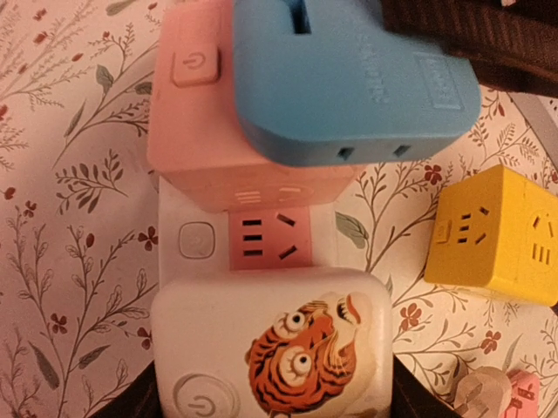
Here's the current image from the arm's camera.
[request] What distance is the surface at (132, 91) from the camera at? Roughly is fine.
[reply] Approximately 17 cm.
[request] From where this photo was taken, how far away is the surface at (434, 252)? Roughly is fine.
[reply] Approximately 15 cm.
[request] What's the distance from my viewpoint to the surface at (506, 239)? Roughly is fine.
[reply] Approximately 10 cm.
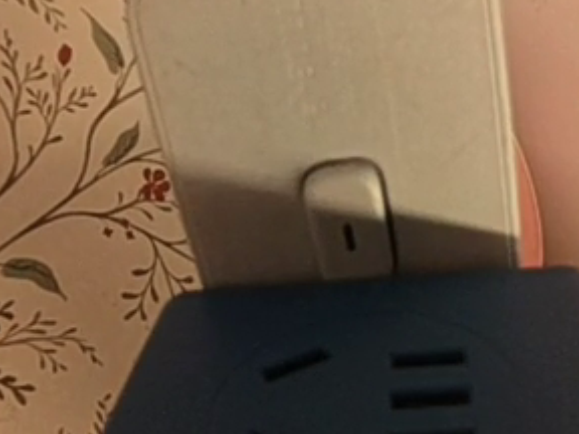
[request] What distance is the surface at (85, 322) from the camera at? Roughly is fine.
[reply] Approximately 25 cm.
[request] From where this photo was taken, how far away is the surface at (296, 322)? Roughly is fine.
[reply] Approximately 8 cm.
[request] What's the distance from my viewpoint to the surface at (71, 105)? Roughly is fine.
[reply] Approximately 27 cm.
